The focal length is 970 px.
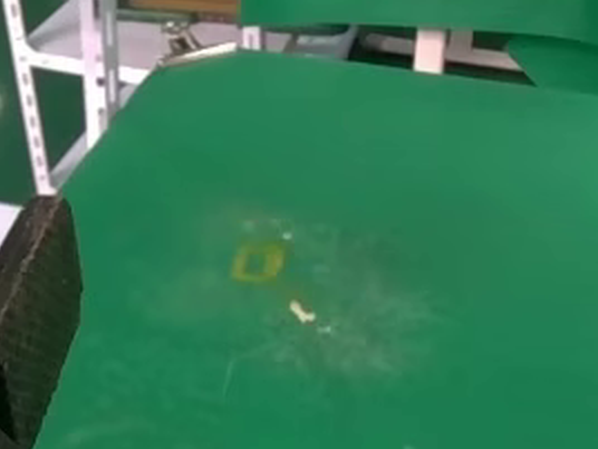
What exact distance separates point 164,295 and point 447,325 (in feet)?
0.573

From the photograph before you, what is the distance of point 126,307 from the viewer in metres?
0.594

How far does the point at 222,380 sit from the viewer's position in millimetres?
550

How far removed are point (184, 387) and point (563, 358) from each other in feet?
0.728

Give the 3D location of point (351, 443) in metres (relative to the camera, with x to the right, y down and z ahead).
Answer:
(0.028, 0.114, 0.517)

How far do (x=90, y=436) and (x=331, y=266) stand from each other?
19.7 cm

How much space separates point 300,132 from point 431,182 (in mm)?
116

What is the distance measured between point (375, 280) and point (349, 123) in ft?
0.654

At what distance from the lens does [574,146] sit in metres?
0.772

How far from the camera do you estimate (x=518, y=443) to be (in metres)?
0.522

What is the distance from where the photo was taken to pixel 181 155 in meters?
0.737

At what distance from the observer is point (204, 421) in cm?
52.6

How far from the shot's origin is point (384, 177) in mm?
724

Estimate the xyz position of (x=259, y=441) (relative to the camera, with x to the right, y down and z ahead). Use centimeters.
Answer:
(-2.0, 11.2, 51.6)

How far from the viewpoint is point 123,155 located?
0.733 meters

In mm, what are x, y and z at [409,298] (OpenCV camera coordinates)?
(70, 46, 615)

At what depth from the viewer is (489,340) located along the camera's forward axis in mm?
585
